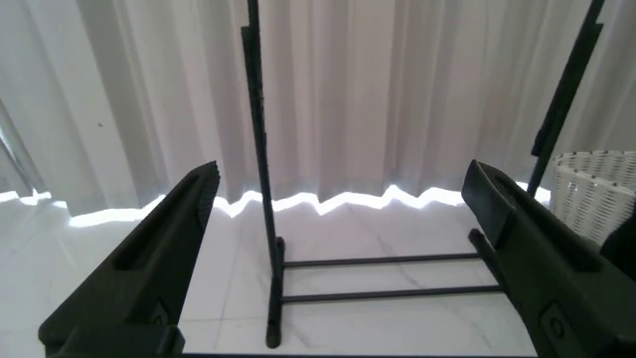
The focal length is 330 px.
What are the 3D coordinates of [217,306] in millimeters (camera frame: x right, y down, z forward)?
(-284, 358, 943)

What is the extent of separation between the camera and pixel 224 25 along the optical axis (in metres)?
1.082

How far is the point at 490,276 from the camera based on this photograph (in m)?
1.041

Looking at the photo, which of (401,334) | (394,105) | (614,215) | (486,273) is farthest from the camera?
(394,105)

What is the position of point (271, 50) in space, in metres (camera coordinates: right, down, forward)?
(-0.150, -0.469, 1.127)

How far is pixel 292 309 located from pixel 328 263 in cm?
21.3

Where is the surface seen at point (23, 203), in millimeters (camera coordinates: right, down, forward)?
(-1225, 79, 1355)

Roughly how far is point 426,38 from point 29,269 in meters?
1.552

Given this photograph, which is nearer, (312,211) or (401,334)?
(401,334)

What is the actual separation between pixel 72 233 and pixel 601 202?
1607 millimetres

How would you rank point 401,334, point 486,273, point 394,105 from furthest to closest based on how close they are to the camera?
point 394,105 → point 486,273 → point 401,334

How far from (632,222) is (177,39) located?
1298 mm

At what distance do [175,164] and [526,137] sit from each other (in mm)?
1434

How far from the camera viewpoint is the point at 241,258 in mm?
1111

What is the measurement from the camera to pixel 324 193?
4.591 feet

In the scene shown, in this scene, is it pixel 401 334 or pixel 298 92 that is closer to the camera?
pixel 401 334

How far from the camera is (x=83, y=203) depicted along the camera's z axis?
1321 mm

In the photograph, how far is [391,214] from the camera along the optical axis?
132.3cm

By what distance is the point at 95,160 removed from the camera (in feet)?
4.026

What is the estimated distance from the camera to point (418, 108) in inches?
49.82

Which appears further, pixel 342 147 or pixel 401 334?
pixel 342 147

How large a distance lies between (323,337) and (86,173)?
1.102m

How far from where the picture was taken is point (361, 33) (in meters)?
1.119
